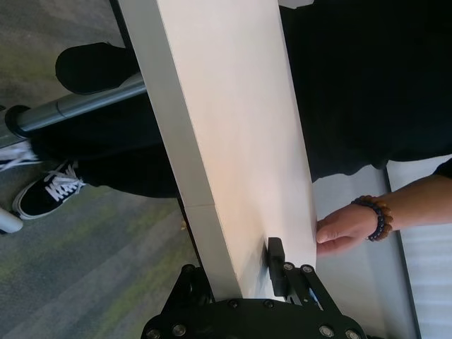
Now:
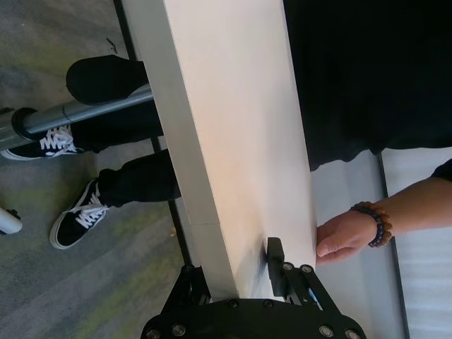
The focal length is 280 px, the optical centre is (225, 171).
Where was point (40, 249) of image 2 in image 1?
[62, 248]
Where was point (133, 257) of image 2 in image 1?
[147, 251]
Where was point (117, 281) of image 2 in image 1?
[134, 274]
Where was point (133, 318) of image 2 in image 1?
[152, 308]
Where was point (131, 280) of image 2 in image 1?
[147, 273]
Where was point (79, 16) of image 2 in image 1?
[80, 22]
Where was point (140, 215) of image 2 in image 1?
[151, 211]
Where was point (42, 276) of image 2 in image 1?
[66, 273]
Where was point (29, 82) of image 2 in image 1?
[39, 90]
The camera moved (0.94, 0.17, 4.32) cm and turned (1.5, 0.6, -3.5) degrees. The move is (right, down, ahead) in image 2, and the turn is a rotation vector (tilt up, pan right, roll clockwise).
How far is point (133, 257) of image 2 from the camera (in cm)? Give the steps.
Same point in image 1: (147, 251)
Lens distortion: small
With the camera's turn undone = (147, 251) rotated by (-1.5, -0.6, 3.5) degrees = (138, 254)
Disparity in x = 138 - 133 = 5 px, too small to triangulate
Estimated depth ≈ 116.8 cm
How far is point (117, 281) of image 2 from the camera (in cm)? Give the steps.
Same point in image 1: (134, 274)
Lens distortion: small
With the camera's turn undone = (134, 274) rotated by (-1.5, -0.6, 3.5) degrees = (123, 277)
Disparity in x = 123 - 117 = 6 px, too small to triangulate
Estimated depth ≈ 107.4 cm
